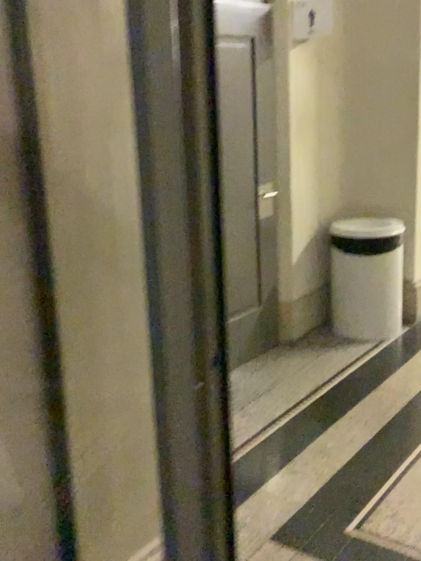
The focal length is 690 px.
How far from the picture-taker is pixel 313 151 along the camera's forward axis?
177 inches

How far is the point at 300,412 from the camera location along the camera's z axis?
11.7 ft

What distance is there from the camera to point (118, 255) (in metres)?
1.79

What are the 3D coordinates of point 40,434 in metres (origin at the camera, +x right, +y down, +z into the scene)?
(-0.42, 0.38, 1.72)

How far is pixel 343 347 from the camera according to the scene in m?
4.49

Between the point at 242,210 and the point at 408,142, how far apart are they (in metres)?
1.31

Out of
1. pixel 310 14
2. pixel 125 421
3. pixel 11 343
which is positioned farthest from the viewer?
pixel 310 14

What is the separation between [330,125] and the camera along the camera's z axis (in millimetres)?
4682

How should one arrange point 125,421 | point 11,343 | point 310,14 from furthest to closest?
point 310,14 → point 125,421 → point 11,343

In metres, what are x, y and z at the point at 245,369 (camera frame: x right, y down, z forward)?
(0.21, 0.54, 4.19)

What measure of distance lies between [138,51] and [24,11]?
1.93 feet

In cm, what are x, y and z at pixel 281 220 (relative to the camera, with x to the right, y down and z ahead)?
(44, -37, 425)

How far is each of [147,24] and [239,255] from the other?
3036mm

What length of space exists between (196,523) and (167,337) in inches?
15.1

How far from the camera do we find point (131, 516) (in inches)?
81.2

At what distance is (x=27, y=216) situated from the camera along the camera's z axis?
1.54 m

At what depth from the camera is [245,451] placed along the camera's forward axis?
320cm

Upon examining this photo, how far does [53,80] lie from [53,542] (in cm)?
117

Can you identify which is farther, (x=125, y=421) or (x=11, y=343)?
(x=125, y=421)

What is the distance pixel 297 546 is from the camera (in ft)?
8.31

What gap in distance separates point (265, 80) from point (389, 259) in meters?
1.38

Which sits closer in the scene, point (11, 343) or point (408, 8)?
point (11, 343)
